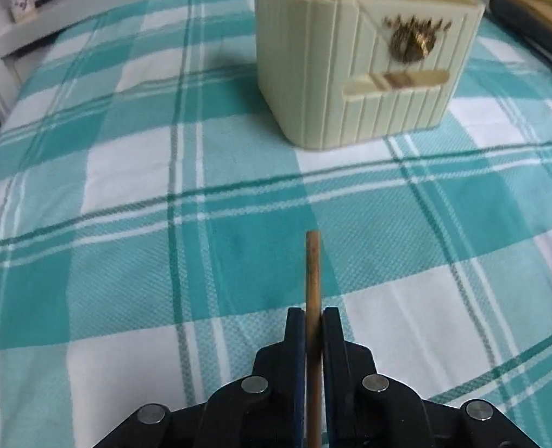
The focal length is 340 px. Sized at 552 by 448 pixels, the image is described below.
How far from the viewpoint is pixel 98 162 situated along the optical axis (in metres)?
0.258

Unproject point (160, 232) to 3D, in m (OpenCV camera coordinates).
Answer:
(-0.078, 0.006, 0.216)

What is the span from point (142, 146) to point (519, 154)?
1.137 ft

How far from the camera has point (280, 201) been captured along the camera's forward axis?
22.9 centimetres

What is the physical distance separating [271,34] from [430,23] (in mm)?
112

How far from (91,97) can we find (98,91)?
0.011 meters

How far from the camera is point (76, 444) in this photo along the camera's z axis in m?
0.138

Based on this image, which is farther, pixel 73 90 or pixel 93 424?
pixel 73 90

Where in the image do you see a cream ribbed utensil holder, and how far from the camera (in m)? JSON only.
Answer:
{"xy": [362, 58], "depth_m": 0.191}

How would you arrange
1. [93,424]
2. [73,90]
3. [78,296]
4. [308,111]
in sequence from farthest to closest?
[73,90], [308,111], [78,296], [93,424]

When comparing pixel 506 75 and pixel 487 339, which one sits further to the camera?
pixel 506 75

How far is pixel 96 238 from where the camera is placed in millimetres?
215

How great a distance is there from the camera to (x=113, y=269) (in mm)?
202

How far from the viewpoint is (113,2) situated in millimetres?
470

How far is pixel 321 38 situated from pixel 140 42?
1.103 ft

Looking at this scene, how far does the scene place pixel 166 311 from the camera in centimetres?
18.6

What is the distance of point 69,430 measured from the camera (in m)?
0.142

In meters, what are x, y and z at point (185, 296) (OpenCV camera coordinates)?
(-0.054, 0.043, 0.191)

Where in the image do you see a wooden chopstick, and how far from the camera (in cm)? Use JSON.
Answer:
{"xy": [312, 275], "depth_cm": 13.2}
